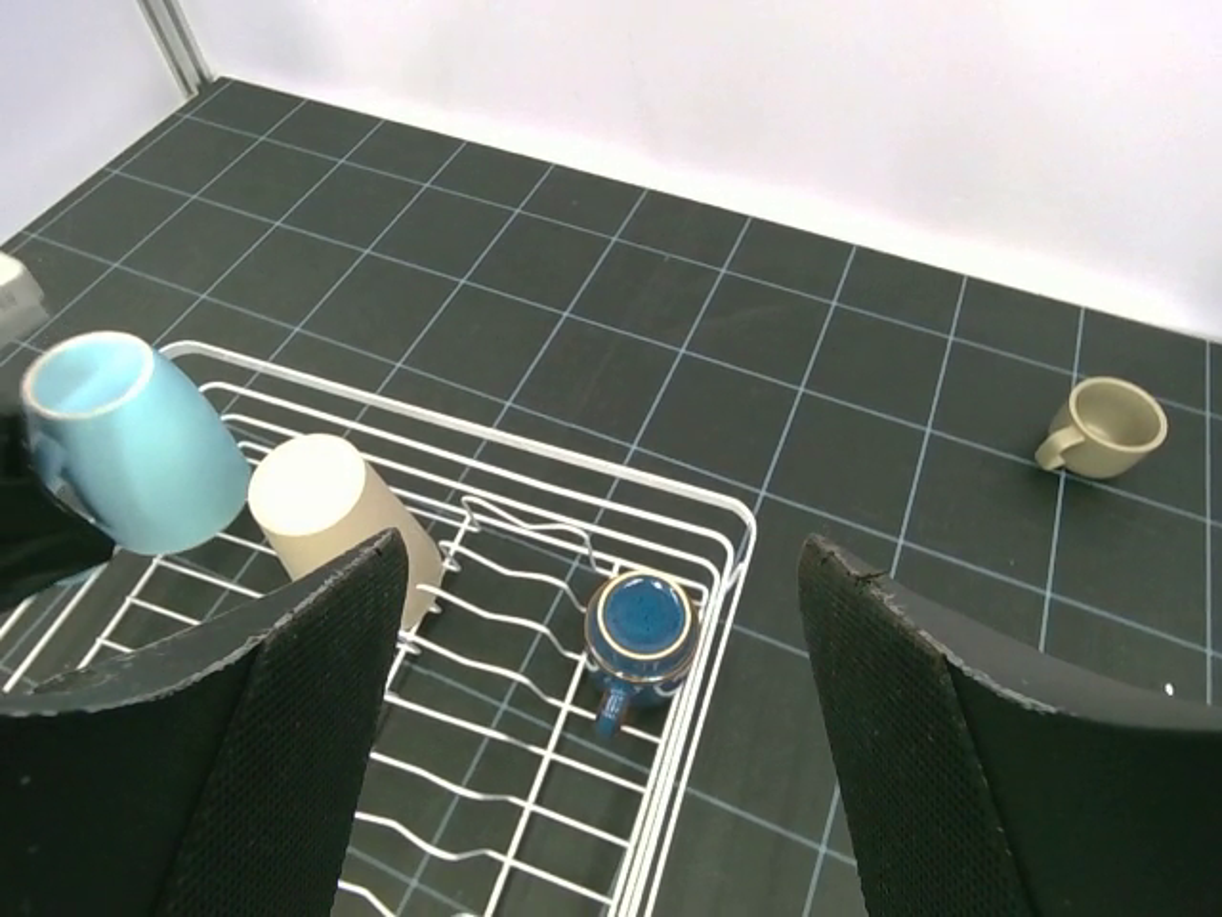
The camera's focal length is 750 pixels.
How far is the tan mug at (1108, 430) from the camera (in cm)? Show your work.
Real span ≈ 7.6 cm
Edge pixels: (1085, 474), (1132, 385)
Span in pixels = √((1132 − 1085)² + (474 − 385)²) = 101 px
Distance = focal length × real span / span in pixels = 750 × 7.6 / 101 = 56.4 cm
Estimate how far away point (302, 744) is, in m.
0.10
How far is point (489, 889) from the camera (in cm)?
41.8
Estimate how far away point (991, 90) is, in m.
0.58
